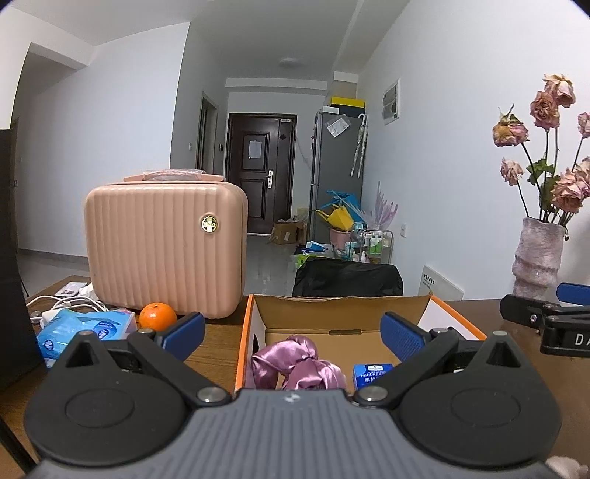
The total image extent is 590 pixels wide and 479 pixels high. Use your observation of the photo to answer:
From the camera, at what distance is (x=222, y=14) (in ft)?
6.302

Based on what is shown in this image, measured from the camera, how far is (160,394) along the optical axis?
0.054 m

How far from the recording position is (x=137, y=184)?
397 millimetres

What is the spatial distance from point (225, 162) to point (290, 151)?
44.22 inches

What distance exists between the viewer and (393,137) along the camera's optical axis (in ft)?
6.551

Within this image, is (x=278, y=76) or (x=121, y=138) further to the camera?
(x=278, y=76)

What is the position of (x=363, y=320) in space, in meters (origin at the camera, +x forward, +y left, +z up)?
(0.448, -0.120, -0.125)

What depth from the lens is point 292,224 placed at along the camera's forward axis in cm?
428.9

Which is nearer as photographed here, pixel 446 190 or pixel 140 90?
pixel 446 190

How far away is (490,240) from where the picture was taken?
0.906 meters

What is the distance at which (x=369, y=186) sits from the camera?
2.650 metres

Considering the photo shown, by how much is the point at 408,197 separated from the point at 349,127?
139.7 cm

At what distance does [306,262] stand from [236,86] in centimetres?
388.9

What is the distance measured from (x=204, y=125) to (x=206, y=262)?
362.0 centimetres

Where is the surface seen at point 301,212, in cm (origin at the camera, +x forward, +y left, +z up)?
(464.5, -12.9, 58.5)

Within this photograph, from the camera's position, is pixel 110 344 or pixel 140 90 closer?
pixel 110 344

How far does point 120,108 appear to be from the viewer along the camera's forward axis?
2.179 meters

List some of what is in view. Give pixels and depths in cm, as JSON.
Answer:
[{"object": "small blue tissue pack", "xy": [370, 372], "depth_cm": 30.4}, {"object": "pink suitcase", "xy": [166, 254], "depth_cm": 41.3}, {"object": "purple satin scrunchie", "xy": [295, 362], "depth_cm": 25.8}, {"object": "open cardboard box", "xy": [342, 313], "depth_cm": 44.2}, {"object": "orange", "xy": [158, 316], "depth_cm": 36.9}]
